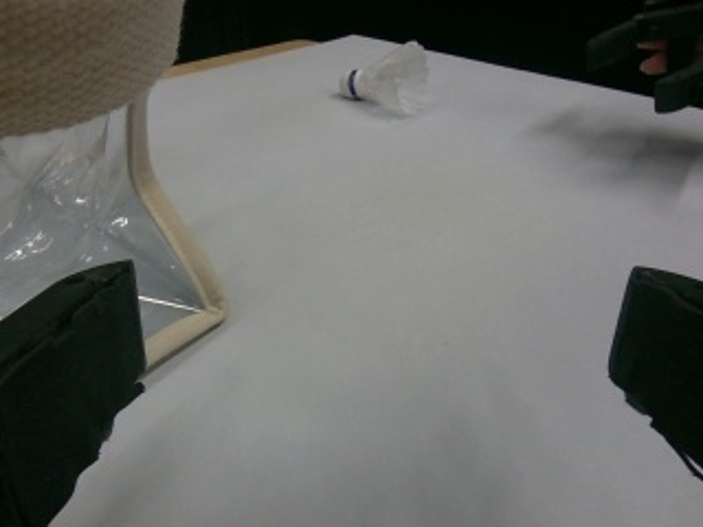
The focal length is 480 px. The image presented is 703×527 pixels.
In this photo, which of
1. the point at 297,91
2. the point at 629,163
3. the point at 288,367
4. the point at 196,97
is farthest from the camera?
the point at 297,91

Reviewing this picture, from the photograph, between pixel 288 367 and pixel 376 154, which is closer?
pixel 288 367

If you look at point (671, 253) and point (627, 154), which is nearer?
point (671, 253)

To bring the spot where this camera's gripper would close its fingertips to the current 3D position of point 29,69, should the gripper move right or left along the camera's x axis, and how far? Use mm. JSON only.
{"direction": "left", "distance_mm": 49}

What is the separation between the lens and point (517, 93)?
1.685 ft

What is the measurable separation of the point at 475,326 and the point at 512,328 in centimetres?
1.7

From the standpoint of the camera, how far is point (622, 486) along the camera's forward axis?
16.2 centimetres

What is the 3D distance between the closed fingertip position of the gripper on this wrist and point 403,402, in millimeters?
81

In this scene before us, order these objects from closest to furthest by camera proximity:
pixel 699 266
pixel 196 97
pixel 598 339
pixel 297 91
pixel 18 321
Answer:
pixel 18 321, pixel 598 339, pixel 699 266, pixel 196 97, pixel 297 91

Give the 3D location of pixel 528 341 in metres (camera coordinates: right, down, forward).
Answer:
(0.078, 0.034, 0.213)

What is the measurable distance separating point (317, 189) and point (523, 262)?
0.439ft

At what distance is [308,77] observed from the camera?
0.511m

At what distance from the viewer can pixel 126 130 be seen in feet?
0.588

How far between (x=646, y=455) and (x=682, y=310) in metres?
0.126

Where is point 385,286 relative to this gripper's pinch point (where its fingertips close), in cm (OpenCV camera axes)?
(1.2, 0.4, 12.1)

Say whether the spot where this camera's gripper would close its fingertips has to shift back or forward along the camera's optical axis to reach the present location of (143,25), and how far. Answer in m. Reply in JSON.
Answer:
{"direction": "back", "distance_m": 0.036}

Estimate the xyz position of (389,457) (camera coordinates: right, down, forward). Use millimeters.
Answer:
(13, 66, 161)

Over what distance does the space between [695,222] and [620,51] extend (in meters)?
0.158

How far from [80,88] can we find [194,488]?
122 millimetres

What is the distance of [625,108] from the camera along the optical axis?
19.87 inches

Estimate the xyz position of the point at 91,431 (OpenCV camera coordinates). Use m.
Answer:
(-0.040, 0.026, 0.071)

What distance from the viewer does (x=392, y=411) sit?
0.579ft

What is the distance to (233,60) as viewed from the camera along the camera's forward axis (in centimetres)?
55.4

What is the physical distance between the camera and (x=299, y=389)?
0.180 metres

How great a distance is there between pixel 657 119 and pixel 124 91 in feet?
1.799

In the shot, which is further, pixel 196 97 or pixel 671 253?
pixel 196 97

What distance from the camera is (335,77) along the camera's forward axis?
1.695ft
